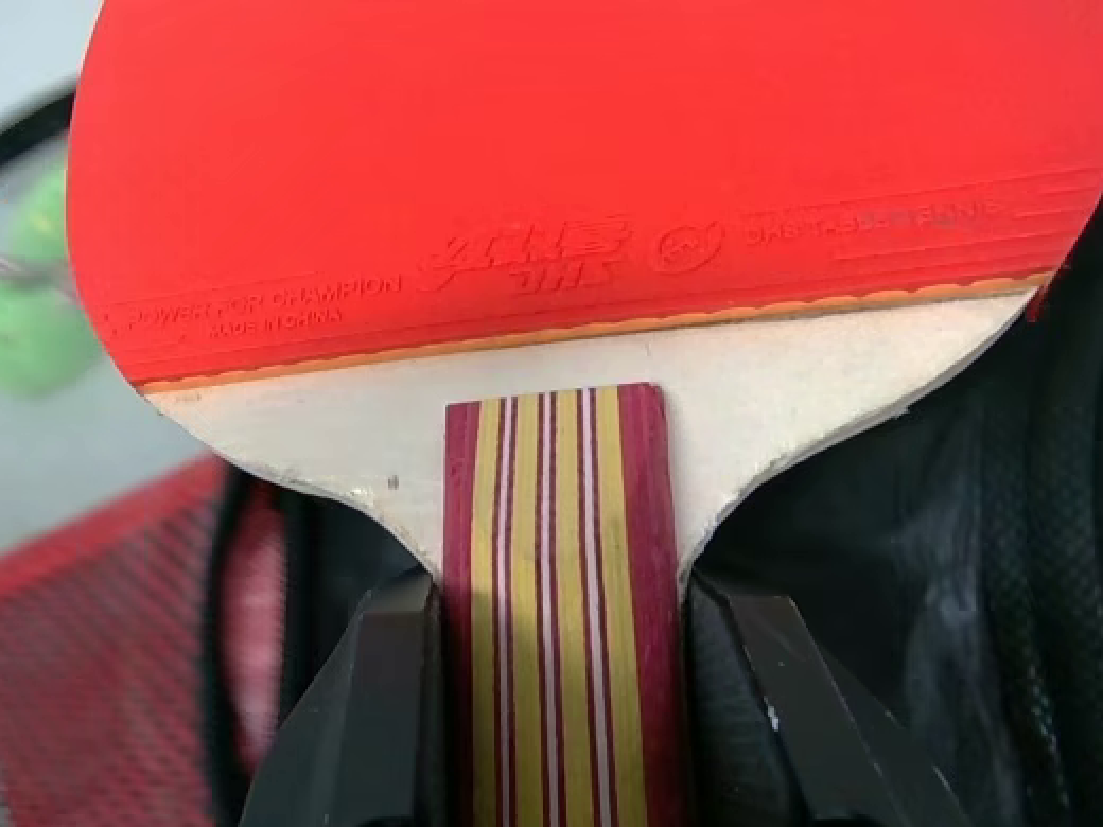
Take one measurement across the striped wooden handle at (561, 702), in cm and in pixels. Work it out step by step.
Real size ≈ 2.1 cm
Endpoints: (455, 710), (679, 695)
Apparent size = sqrt((679 - 455)^2 + (710 - 695)^2) = 225 px
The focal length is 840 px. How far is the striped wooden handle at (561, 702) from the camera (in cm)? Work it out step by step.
Distance from the camera = focal length * real size / apparent size = 840 * 2.1 / 225 = 7.8 cm
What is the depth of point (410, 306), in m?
0.110
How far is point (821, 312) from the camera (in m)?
0.098
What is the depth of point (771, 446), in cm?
9.3
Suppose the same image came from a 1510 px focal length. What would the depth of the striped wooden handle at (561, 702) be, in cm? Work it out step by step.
Distance from the camera = focal length * real size / apparent size = 1510 * 2.1 / 225 = 14.1 cm
